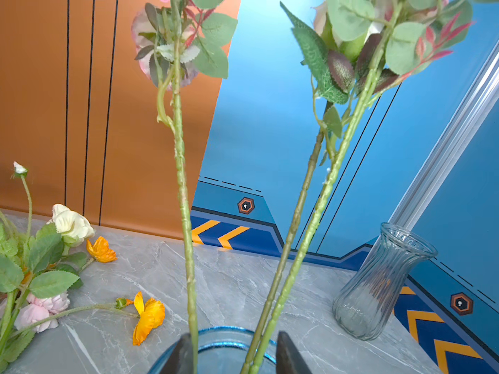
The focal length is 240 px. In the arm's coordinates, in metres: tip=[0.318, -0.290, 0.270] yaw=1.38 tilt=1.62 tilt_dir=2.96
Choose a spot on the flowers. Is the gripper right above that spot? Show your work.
Flowers: at (70, 221)
Spot straight below the gripper: below the image
Gap right in the image ≈ -0.225 m
Gap up in the image ≈ 0.305 m
Image right, in the arm's axes = (cos(yaw), sin(yaw)) = (cos(1.38), sin(1.38)) = (0.190, 0.982)
Image up, in the arm's axes = (-sin(yaw), cos(yaw)) = (-0.982, 0.190)
Move = gap right × image right + gap up × image up = -0.225 × (0.190, 0.982) + 0.305 × (-0.982, 0.190) = (-0.342, -0.163) m
Target = tip + move = (0.318, -0.290) + (-0.342, -0.163) = (-0.024, -0.453) m
Length of the move = √((-0.342)² + (-0.163)²) = 0.379 m
Lined up (within 0.02 m)? 0.379 ≥ 0.02, so no
